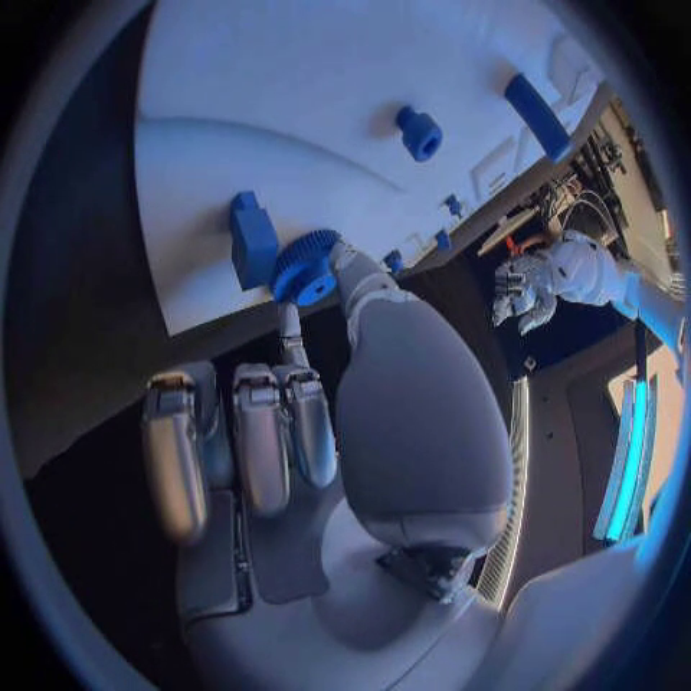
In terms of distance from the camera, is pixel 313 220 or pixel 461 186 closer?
pixel 313 220

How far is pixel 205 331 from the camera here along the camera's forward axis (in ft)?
0.48

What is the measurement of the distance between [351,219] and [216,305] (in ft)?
0.35

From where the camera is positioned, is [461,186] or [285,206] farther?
[461,186]

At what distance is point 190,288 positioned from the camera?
89 mm

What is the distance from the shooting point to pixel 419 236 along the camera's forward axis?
231mm

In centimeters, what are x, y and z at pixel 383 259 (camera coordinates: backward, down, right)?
(-23.4, -8.6, 5.5)

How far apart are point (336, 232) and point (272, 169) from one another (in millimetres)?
65

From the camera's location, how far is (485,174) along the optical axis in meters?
0.13

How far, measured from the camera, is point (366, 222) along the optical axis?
0.455 feet

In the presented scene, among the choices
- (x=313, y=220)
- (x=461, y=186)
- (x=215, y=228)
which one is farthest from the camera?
(x=461, y=186)

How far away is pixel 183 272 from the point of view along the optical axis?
0.08 meters

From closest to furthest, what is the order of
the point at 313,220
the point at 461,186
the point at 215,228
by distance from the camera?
the point at 215,228, the point at 313,220, the point at 461,186

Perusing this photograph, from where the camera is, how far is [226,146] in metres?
0.04

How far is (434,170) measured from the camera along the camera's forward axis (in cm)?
11.1

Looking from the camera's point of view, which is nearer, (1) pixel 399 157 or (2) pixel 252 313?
(1) pixel 399 157

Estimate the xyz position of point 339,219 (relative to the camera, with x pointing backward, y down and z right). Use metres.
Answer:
(-0.117, -0.066, -0.001)

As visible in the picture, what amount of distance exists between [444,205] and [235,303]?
224 millimetres

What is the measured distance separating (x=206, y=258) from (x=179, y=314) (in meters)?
0.04

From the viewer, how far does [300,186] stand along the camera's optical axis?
77 mm

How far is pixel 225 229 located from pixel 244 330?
142mm

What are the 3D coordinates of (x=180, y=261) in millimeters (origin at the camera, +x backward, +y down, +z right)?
(-69, -31, -74)
